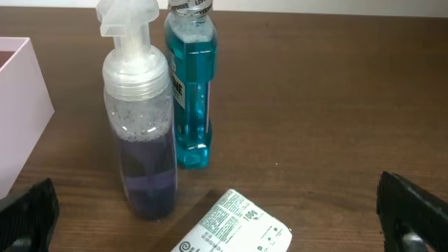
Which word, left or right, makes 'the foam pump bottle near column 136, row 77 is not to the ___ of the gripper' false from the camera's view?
left
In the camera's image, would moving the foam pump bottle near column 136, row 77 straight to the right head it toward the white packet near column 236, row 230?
yes
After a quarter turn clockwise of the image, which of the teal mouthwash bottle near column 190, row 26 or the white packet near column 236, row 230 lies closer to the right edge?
the teal mouthwash bottle
